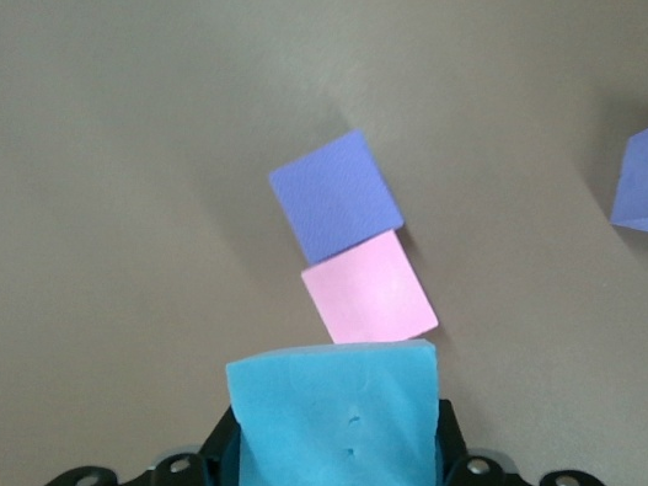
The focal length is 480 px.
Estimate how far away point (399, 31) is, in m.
0.328
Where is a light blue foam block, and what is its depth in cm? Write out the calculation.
Position in the image: (338, 420)
Edge pixels: (241, 451), (434, 443)
Span in pixels = √((434 − 241)² + (451 − 443)²) = 193 px
True span ≈ 5.5 cm
Depth = focal length × true span ÷ span in pixels = 480 × 5.5 ÷ 193 = 13.7 cm
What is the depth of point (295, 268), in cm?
33.9
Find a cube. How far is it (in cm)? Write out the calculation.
Position in the image: (369, 297)
Edge pixels: (324, 320), (416, 276)
Span in pixels = √((416 − 324)² + (320 − 276)²) = 102 px
True span ≈ 5.9 cm
Depth = focal length × true span ÷ span in pixels = 480 × 5.9 ÷ 102 = 27.8 cm
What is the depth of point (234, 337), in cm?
34.3
